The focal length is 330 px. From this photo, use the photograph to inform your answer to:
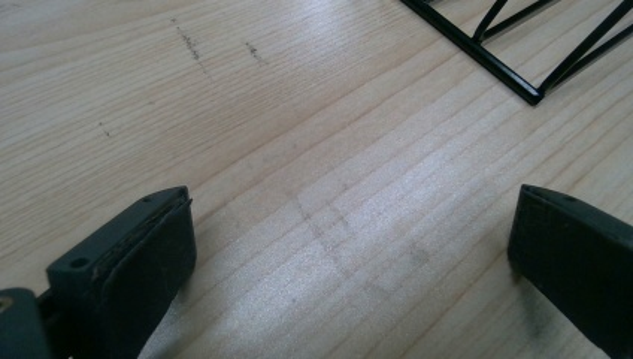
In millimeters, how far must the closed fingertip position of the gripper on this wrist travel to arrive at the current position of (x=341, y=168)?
12

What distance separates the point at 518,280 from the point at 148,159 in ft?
0.411

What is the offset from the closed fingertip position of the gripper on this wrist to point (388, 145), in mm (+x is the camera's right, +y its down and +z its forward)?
(16, -19, 1)

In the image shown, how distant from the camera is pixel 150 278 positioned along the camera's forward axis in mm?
67

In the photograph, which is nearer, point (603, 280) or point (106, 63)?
point (603, 280)

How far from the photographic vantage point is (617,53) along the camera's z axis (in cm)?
13.2

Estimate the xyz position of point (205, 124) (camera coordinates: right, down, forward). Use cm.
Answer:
(-4.1, -2.0, 12.0)

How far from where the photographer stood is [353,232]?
0.101 m

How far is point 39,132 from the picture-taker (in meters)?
0.119

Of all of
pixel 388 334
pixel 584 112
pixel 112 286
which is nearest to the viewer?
pixel 112 286

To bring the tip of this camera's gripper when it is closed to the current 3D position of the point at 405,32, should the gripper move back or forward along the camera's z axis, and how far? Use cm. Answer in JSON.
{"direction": "forward", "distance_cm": 2.5}

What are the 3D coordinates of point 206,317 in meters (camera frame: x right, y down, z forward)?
(-0.031, 0.039, 0.091)

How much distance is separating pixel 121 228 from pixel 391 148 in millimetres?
84

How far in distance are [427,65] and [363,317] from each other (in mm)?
99

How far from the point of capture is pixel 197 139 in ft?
0.383

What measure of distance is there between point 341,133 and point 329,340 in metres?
0.067

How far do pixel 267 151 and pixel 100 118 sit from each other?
0.066m

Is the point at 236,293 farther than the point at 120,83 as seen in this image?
No

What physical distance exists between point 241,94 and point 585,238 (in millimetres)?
112

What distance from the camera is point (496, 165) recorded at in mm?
110

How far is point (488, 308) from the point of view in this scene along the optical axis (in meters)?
0.091

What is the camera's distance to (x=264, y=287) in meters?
0.094

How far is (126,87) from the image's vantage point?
0.128m

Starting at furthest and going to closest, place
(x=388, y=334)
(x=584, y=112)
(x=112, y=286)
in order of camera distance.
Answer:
(x=584, y=112) > (x=388, y=334) > (x=112, y=286)

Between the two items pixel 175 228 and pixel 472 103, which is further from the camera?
pixel 472 103

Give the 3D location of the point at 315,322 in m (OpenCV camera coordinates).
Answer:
(0.000, 0.040, 0.090)

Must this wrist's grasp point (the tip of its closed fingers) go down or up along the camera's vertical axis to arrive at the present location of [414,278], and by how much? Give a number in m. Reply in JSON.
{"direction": "down", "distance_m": 0.022}
